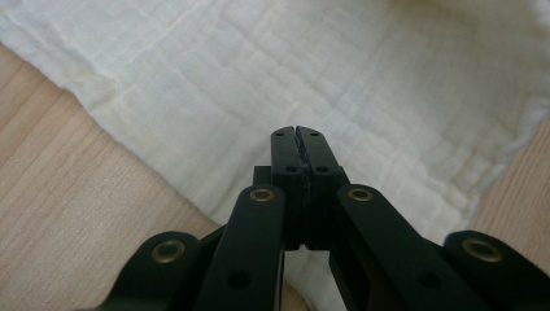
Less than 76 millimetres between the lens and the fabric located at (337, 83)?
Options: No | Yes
No
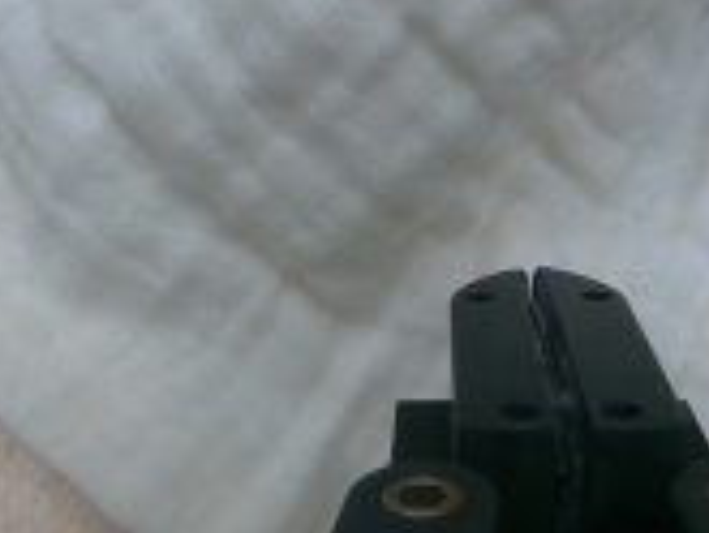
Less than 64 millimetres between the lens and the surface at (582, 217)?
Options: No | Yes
No
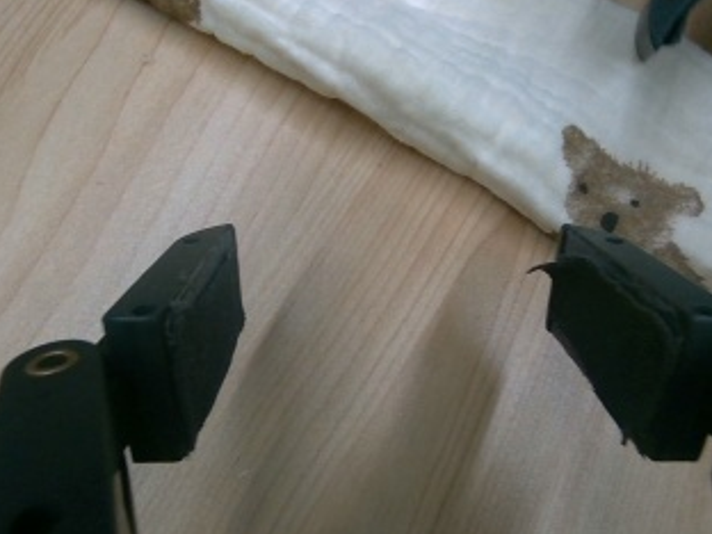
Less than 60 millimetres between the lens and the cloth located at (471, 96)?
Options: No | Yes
No
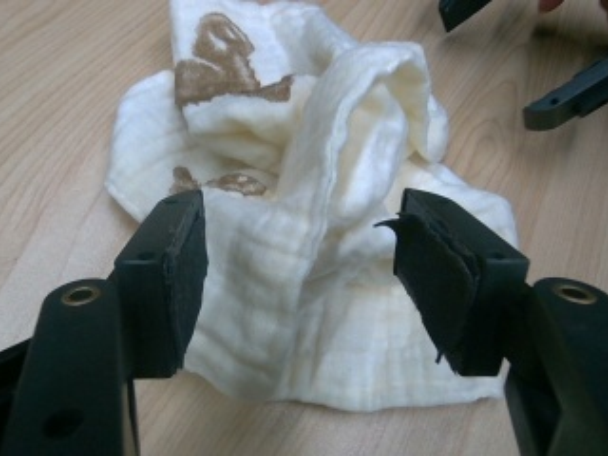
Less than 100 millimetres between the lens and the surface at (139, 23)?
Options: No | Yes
No
